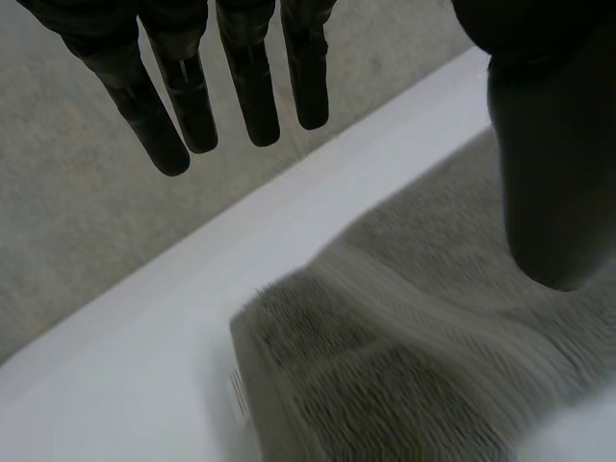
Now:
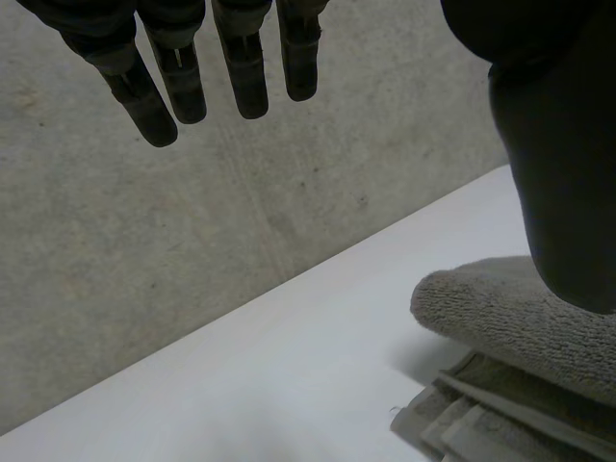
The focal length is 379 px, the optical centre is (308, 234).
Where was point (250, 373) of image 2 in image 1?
[289, 230]
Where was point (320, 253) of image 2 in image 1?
[338, 124]
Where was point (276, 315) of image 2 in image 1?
[303, 183]
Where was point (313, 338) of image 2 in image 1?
[348, 190]
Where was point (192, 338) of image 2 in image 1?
[217, 221]
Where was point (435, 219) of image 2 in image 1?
[458, 73]
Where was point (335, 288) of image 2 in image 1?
[361, 149]
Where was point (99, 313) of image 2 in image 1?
[118, 203]
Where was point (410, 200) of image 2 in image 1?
[427, 59]
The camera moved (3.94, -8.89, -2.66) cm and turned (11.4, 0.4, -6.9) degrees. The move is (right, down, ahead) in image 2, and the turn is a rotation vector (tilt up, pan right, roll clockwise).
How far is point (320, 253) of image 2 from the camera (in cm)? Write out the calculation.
Same point in image 1: (338, 124)
Lens distortion: small
Without the rotation = (338, 124) rotated by (-11.4, -0.4, 6.9) degrees = (342, 206)
Shift in y = 206 - 253 = -47 px
Pixels from centre = 206 - 234 = -28 px
Depth = (focal length * move down - pixels from centre * move ahead) / shift = (379 * (-8.89) - (-28) * (-2.66)) / (-47) = (-3369.31 - 74.48) / (-47) = -3443.79 / (-47) = 73.3 cm
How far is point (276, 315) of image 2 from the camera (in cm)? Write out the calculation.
Same point in image 1: (303, 183)
Lens distortion: small
Without the rotation = (303, 183) rotated by (-11.4, -0.4, 6.9) degrees = (302, 258)
Shift in y = 258 - 315 = -57 px
Pixels from centre = 258 - 234 = 24 px
Depth = (focal length * move down - pixels from centre * move ahead) / shift = (379 * (-8.89) - 24 * (-2.66)) / (-57) = (-3369.31 - (-63.84)) / (-57) = -3305.47 / (-57) = 58.0 cm
